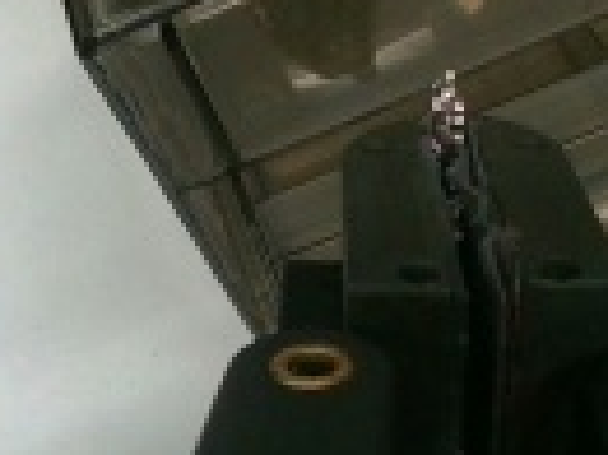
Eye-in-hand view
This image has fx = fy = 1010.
Q: Tell me if pixel (545, 429) is beyond 0.06 m from the camera.
a: No
b: Yes
A: b: Yes
Q: Quick one: depth of pixel (53, 118)?
a: 0.25 m
b: 0.38 m
A: a: 0.25 m
Q: Ranking pixel (252, 215) and pixel (471, 234) by distance from the camera, which comes out farther?
a: pixel (471, 234)
b: pixel (252, 215)
A: b: pixel (252, 215)
Q: Tell me which of pixel (508, 174) and pixel (118, 336) is more distant from the lens.
a: pixel (508, 174)
b: pixel (118, 336)
A: b: pixel (118, 336)
Q: How far is pixel (290, 109) from me, looking through this camera?
a: 0.43 m
b: 0.07 m
c: 0.13 m
d: 0.24 m
A: c: 0.13 m
